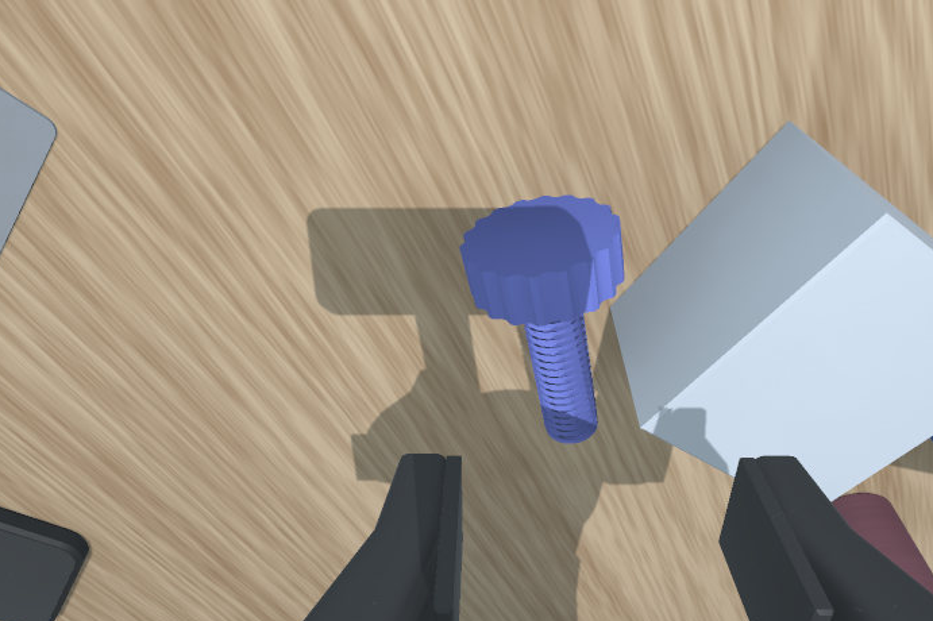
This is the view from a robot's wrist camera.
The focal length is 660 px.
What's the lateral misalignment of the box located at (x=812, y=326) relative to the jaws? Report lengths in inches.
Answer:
Maybe 1.9 in right.
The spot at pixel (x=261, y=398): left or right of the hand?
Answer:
Hmm, left.
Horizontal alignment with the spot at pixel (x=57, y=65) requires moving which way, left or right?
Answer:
My answer: left.
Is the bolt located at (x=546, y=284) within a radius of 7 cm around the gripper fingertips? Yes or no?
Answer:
Yes.
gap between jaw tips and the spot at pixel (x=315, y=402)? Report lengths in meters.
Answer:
Roughly 0.128 m.
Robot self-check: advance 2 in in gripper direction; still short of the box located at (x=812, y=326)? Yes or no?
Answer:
No.
